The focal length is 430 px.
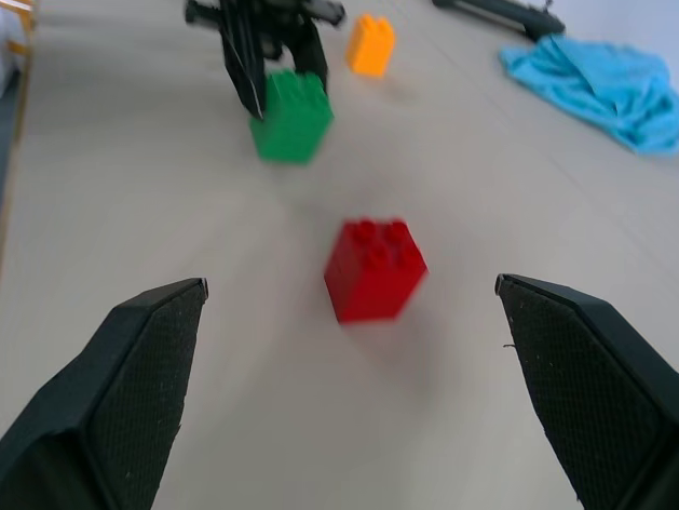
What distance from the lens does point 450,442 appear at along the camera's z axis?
173 mm

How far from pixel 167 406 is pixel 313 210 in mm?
179

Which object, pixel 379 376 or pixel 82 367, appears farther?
pixel 379 376

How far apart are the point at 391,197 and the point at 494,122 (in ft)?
0.64

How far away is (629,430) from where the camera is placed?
6.2 centimetres

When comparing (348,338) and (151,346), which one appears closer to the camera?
(151,346)

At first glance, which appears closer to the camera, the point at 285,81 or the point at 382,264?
the point at 382,264

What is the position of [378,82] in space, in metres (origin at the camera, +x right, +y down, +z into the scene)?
(0.036, -0.158, 0.393)

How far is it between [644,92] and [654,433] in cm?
53.1

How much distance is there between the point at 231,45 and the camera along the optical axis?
0.24m

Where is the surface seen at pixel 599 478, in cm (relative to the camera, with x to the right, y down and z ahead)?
(4.1, 3.5, 6.8)

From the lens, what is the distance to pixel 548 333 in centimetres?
8.2

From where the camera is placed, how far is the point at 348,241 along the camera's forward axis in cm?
18.7

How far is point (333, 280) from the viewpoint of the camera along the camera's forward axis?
0.20m

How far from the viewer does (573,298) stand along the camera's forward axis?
0.08 meters

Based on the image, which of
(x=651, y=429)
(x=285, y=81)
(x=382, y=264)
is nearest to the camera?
(x=651, y=429)

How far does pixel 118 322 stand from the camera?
7.2cm

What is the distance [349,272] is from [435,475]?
8.6 centimetres

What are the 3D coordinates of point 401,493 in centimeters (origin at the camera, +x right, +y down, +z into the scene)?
(2.3, 8.7, 15.6)

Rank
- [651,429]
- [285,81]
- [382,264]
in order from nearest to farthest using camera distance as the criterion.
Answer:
1. [651,429]
2. [382,264]
3. [285,81]

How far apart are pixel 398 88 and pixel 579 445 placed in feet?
1.23

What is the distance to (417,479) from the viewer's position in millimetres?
161
